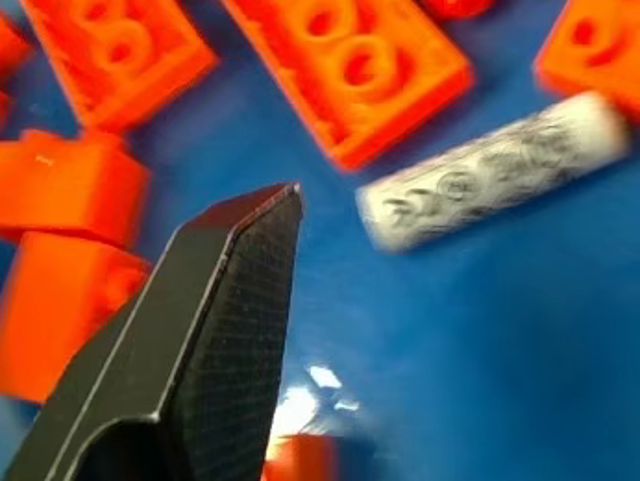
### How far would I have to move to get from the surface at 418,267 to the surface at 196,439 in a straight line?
79 mm.

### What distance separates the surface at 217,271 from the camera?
74 mm.

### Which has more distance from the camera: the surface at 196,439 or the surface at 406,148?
The surface at 406,148.

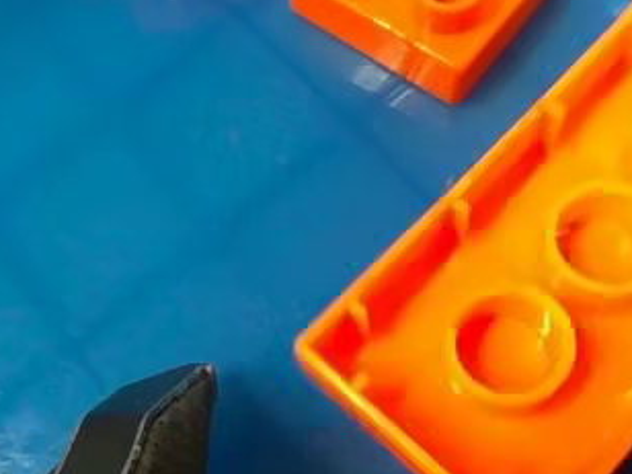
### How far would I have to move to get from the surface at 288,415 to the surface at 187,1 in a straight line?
69 mm.

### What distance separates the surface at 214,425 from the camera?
104 mm.

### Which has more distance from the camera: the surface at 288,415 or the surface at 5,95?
The surface at 5,95.

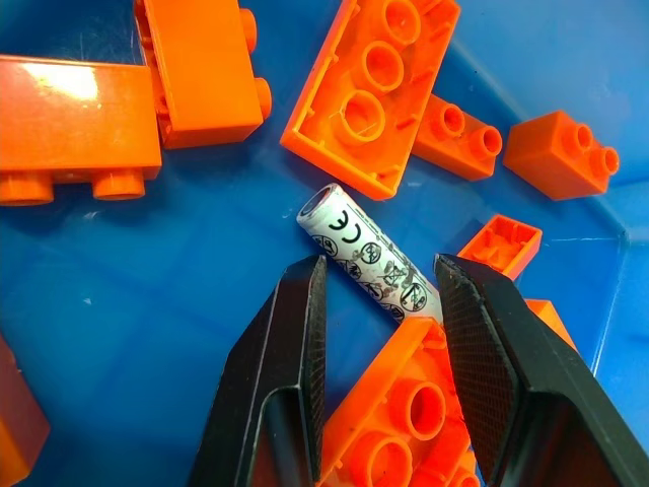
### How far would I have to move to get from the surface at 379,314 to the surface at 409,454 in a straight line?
39 mm.

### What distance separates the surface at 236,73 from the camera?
84 mm.

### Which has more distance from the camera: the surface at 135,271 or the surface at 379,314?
The surface at 379,314.

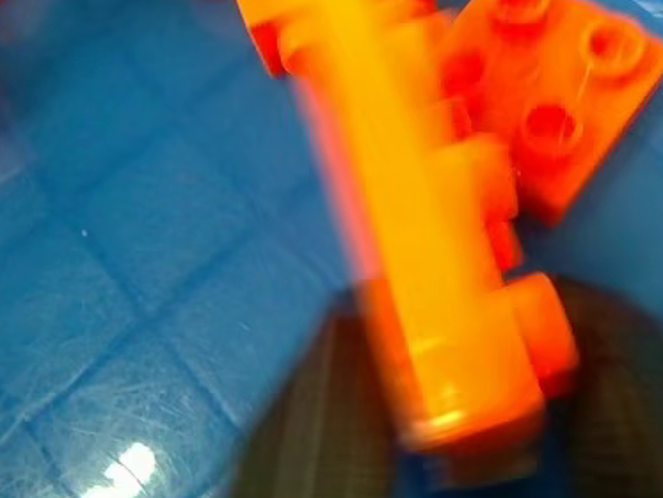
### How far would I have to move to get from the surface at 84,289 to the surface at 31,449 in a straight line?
26 mm.

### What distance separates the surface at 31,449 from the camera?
110 mm.

